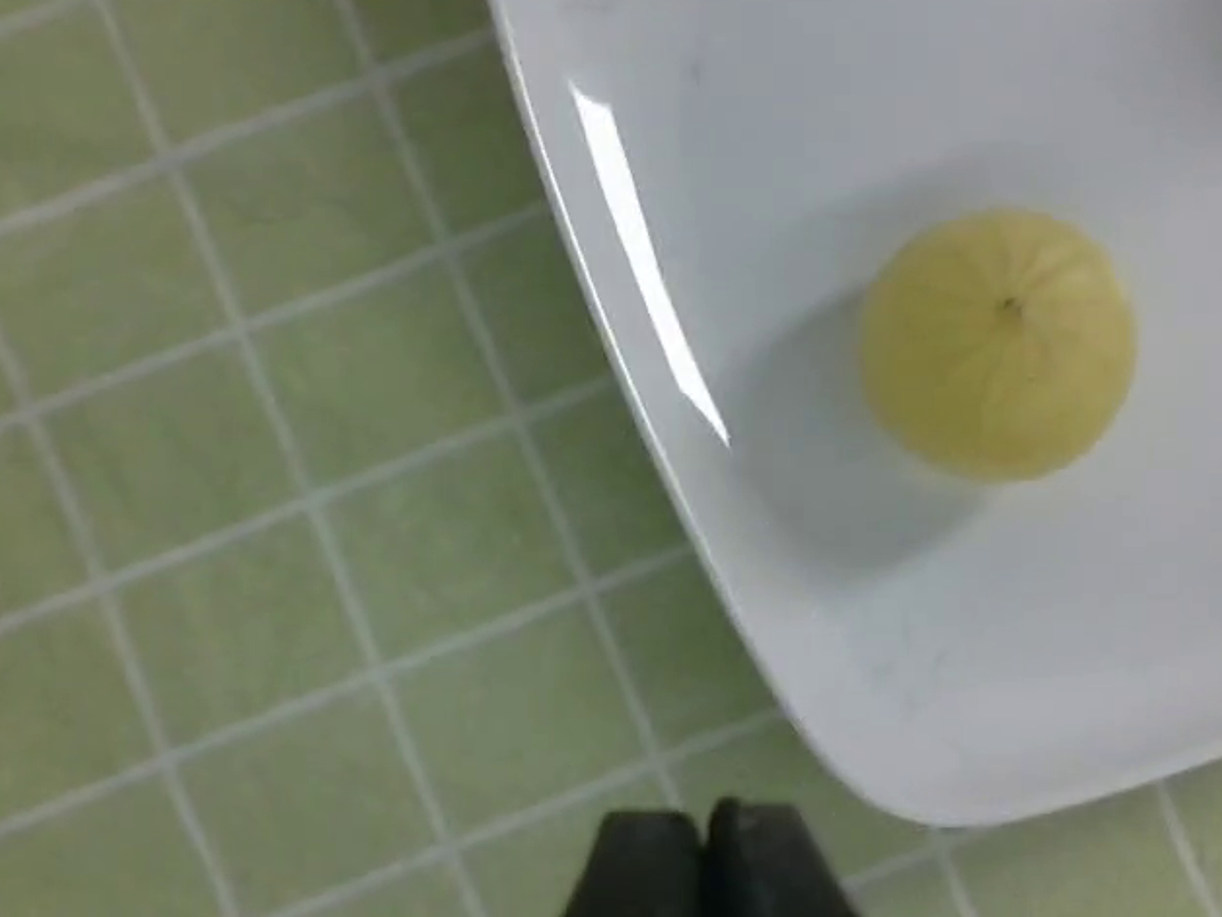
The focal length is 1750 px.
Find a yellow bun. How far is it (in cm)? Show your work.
Position in the image: (993, 314)
Opposite edges: (861, 346), (1135, 346)
Apparent span = 1135 - 861 = 274 px
True span: about 5.5 cm
Distance = focal length * true span / apparent span = 1750 * 5.5 / 274 = 35.1 cm
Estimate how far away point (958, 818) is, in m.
0.389
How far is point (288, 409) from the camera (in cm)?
41.3
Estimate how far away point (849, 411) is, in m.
0.407
